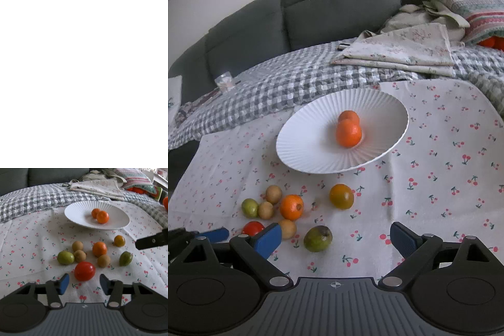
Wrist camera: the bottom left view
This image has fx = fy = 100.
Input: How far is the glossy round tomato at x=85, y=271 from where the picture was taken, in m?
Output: 0.168 meters
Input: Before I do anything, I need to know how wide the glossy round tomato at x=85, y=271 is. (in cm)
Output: 3.8 centimeters
